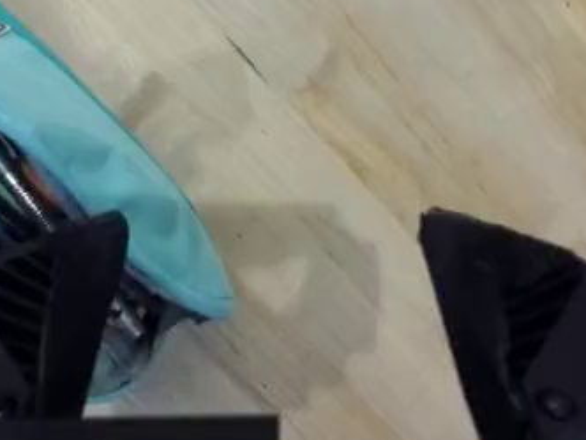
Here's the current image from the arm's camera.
Relative to the camera, point column 175, row 18 sits at a depth of 358mm.
In the real scene, point column 175, row 18 and point column 306, row 267 are separated by 162mm, point to point.
Point column 140, row 220 lies at roughly 279mm from the camera.
From point column 458, row 184 to point column 140, row 220 it is 218mm.
The segment joining point column 565, row 165 and point column 426, row 280 has a length of 127mm.
The camera sees point column 458, row 184 at a depth of 413mm.
